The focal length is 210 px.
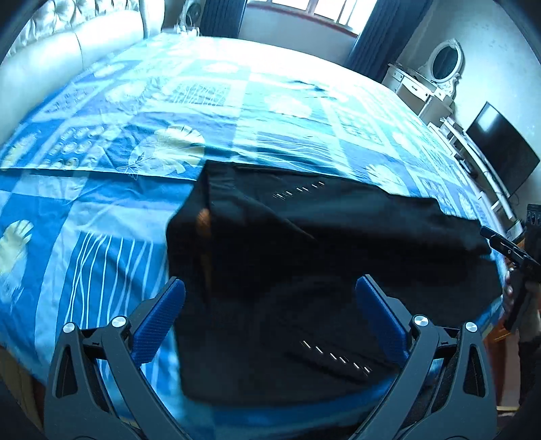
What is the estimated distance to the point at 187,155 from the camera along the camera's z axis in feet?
0.94

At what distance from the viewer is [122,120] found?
0.997 feet

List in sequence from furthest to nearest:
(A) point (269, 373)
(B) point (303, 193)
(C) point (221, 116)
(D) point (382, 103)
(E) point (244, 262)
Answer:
(D) point (382, 103), (C) point (221, 116), (B) point (303, 193), (E) point (244, 262), (A) point (269, 373)

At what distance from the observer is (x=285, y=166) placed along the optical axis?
1.063 ft

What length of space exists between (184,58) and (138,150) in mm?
625

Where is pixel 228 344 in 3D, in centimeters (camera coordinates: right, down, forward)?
(-3.6, 10.9, 15.6)

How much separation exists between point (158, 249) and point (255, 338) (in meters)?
0.13

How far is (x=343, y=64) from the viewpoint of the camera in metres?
2.18

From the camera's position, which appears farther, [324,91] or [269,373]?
[324,91]

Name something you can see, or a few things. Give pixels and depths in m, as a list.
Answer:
- blue patterned sheet [135, 135]: 0.288 m

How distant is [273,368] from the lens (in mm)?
149

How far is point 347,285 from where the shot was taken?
8.47 inches

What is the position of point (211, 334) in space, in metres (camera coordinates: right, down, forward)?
(-0.052, 0.102, 0.159)

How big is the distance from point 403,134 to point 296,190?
0.65 metres

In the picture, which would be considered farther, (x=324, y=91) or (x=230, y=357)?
(x=324, y=91)

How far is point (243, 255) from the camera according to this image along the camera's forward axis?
0.669ft

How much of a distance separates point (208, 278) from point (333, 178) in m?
0.24

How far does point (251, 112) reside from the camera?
0.41 metres
